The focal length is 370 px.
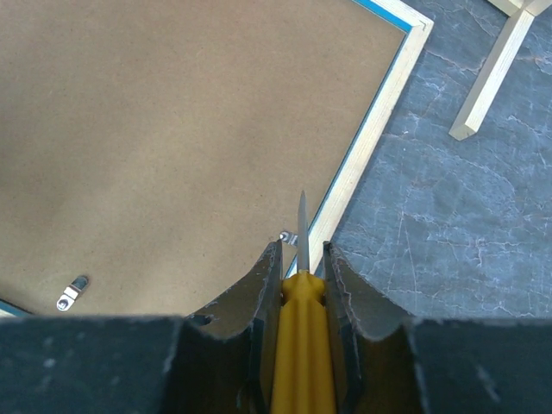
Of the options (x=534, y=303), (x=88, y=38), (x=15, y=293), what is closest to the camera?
(x=15, y=293)

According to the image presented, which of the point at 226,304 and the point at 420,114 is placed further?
the point at 420,114

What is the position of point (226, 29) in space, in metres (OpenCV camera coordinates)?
(-0.036, -0.129, 0.276)

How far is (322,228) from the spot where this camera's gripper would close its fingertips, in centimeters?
11.3

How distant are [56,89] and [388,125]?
0.236 metres

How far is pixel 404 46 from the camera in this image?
285mm

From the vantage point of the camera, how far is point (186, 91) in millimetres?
266

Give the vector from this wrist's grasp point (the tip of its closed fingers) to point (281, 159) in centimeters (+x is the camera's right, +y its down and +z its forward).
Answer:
(-0.7, -5.1, 11.9)

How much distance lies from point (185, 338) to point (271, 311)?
50 millimetres

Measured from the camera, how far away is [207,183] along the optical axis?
0.260m

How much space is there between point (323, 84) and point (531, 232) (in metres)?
0.211

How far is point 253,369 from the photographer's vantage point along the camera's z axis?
62mm

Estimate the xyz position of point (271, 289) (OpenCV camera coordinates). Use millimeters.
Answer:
(-1, 21, 95)

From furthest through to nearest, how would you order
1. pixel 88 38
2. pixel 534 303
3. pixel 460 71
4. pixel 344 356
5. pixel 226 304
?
pixel 460 71
pixel 534 303
pixel 88 38
pixel 226 304
pixel 344 356

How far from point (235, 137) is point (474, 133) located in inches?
7.16

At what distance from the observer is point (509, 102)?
30.6 centimetres

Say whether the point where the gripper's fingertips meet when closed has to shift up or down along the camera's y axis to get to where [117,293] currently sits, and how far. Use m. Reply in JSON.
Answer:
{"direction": "down", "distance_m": 0.038}

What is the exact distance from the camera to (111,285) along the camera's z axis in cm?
24.4

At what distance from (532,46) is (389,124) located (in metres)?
0.165

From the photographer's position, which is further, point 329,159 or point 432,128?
point 432,128

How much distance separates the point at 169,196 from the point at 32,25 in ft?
0.474

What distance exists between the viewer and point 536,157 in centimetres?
30.2

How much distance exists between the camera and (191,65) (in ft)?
0.883

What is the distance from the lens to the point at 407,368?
0.034 meters

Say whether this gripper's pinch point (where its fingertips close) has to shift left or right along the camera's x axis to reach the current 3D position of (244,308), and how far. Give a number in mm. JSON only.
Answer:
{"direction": "left", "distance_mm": 19}

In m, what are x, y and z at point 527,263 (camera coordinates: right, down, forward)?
(0.207, 0.046, 0.287)

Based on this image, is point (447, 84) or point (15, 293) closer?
point (15, 293)
